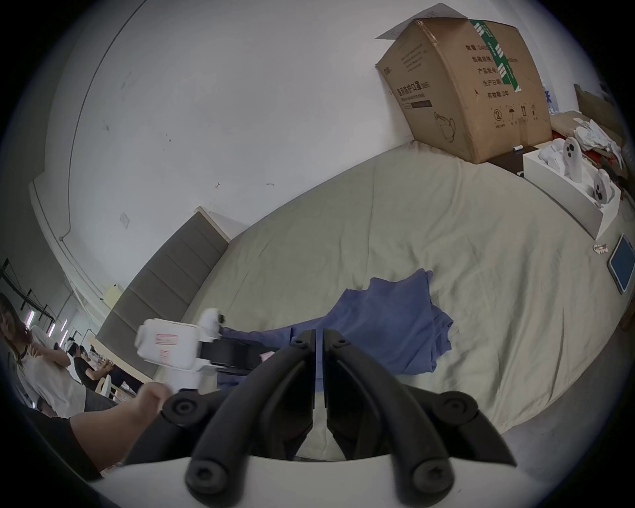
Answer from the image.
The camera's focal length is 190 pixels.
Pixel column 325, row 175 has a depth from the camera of 108.0 centimetres.
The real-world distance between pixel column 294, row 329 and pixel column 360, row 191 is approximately 55.1 centimetres.
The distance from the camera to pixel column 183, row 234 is 103.6 centimetres.
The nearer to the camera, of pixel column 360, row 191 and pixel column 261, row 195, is pixel column 360, row 191.
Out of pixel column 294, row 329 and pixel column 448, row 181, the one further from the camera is pixel column 448, row 181.
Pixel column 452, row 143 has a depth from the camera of 49.0 centimetres.
